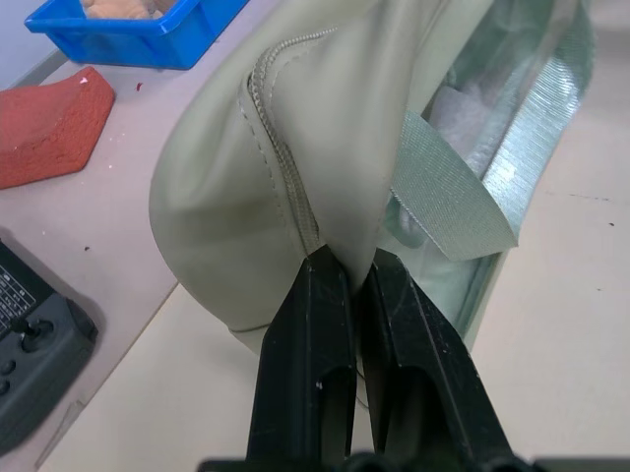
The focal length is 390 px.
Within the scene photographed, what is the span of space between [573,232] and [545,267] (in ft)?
0.09

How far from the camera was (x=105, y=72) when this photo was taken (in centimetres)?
46.2

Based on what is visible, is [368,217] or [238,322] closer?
[368,217]

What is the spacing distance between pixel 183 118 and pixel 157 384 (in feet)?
0.57

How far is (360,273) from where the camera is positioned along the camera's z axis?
7.8 centimetres

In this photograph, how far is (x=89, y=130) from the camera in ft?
1.25

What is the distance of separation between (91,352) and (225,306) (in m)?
0.17

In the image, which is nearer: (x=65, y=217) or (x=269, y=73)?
(x=269, y=73)

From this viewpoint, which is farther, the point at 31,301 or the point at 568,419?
the point at 31,301

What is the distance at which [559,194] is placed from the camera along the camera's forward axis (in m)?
0.23

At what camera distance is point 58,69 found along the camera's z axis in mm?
508

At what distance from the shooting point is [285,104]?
8.6 cm

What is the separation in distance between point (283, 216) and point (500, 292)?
0.16 metres

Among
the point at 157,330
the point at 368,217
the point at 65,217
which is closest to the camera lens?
the point at 368,217

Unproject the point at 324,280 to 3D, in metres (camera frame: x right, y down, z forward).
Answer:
(0.002, 0.008, 0.072)

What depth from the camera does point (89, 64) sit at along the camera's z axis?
1.573 ft

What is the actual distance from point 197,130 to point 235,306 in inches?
2.16

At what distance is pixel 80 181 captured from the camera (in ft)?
1.19

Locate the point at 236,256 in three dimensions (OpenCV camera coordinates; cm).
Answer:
(-2.2, 0.5, 11.0)

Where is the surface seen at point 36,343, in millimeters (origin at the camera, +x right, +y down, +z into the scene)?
(-160, 62, 221)

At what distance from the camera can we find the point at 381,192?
0.07m

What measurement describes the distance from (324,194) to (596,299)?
193 millimetres

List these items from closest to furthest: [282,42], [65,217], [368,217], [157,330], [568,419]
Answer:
1. [368,217]
2. [282,42]
3. [568,419]
4. [157,330]
5. [65,217]
